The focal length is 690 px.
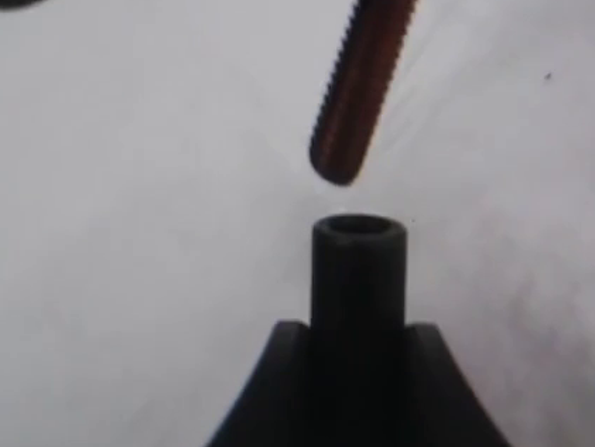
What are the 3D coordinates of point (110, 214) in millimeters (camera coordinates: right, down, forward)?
(-94, -5, 374)

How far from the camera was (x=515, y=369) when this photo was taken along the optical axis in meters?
0.264

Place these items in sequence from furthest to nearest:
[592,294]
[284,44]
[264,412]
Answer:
1. [284,44]
2. [592,294]
3. [264,412]

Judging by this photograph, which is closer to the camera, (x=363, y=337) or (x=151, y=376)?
(x=363, y=337)

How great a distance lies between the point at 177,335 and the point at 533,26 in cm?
22.4

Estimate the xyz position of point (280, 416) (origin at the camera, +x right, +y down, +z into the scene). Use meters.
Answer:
(-0.002, 0.025, 0.096)

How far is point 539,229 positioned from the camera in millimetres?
290

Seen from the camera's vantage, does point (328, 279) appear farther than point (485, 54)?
No

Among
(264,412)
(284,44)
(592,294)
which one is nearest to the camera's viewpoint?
(264,412)

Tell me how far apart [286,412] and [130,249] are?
274 mm

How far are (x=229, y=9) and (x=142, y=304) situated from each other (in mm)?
183

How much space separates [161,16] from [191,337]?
212 mm

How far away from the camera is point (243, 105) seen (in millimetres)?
379

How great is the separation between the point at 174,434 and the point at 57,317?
90 millimetres

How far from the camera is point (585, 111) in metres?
0.308

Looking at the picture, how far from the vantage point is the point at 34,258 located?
377mm

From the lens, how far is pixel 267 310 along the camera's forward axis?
1.040 feet

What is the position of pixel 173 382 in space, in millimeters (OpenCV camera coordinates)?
(-52, 67, 317)

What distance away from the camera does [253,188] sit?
13.83 inches

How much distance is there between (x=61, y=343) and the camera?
0.346 meters

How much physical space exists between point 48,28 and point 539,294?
35.1 centimetres

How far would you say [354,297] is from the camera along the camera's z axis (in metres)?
0.114

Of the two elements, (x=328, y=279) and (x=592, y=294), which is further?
(x=592, y=294)
